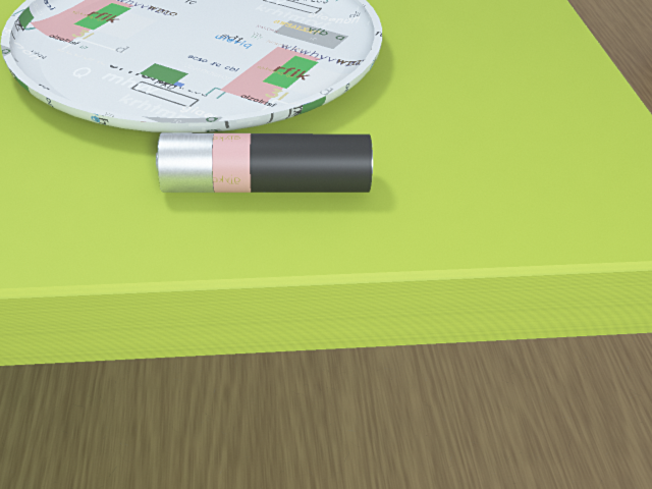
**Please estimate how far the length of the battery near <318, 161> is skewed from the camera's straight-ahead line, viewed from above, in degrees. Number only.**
86

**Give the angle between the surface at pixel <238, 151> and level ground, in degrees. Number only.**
33

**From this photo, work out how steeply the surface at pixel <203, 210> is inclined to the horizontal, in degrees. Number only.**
0

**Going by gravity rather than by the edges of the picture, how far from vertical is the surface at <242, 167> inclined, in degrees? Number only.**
25

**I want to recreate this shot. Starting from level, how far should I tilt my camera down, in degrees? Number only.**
39

